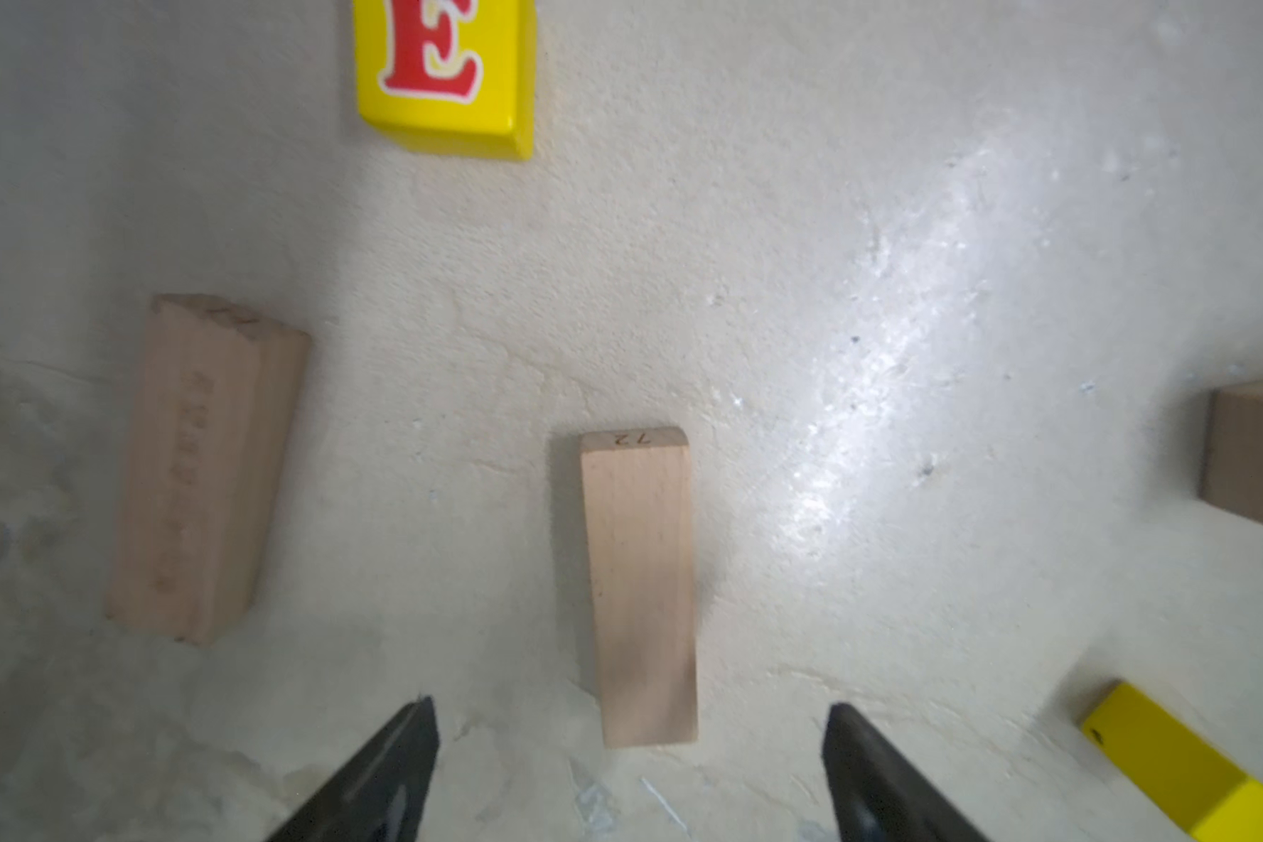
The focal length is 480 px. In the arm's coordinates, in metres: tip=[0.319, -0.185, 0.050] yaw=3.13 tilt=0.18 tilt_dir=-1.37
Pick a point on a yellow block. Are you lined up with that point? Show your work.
Yellow block: pixel (1190, 779)
Going straight down, the gripper lands at: (629, 610)
Gap right in the picture ~ 0.137 m
Gap up in the picture ~ -0.039 m
Picture right, in the arm's axes = (cos(yaw), sin(yaw)) = (cos(3.13), sin(3.13)) = (-1.000, 0.012)
Picture up, in the arm's axes = (-sin(yaw), cos(yaw)) = (-0.012, -1.000)
Move = gap right * picture right + gap up * picture up = 0.137 * (-1.000, 0.012) + (-0.039) * (-0.012, -1.000) = (-0.137, 0.041) m
Goal = tip + move = (0.319, -0.185) + (-0.137, 0.041) = (0.182, -0.144) m
Distance to move = sqrt((-0.137)**2 + 0.041**2) = 0.143 m
Lined up (within 0.02 m)? 0.143 >= 0.02, so no
